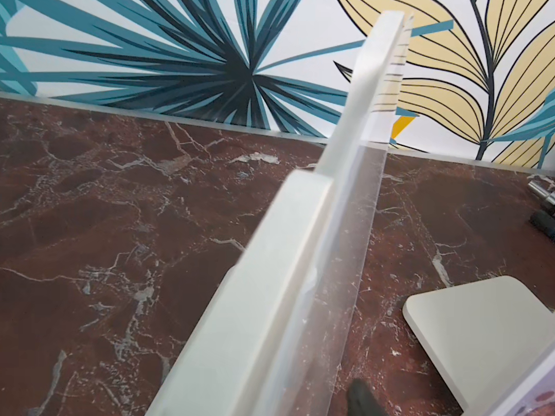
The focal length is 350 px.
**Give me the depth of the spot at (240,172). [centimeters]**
36.4 centimeters

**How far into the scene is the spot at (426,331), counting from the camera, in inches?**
10.9 inches

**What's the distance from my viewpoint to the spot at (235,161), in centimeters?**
37.2 centimeters

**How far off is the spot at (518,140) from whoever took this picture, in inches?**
19.4 inches

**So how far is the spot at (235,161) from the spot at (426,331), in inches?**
9.3 inches

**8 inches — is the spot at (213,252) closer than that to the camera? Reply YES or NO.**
NO

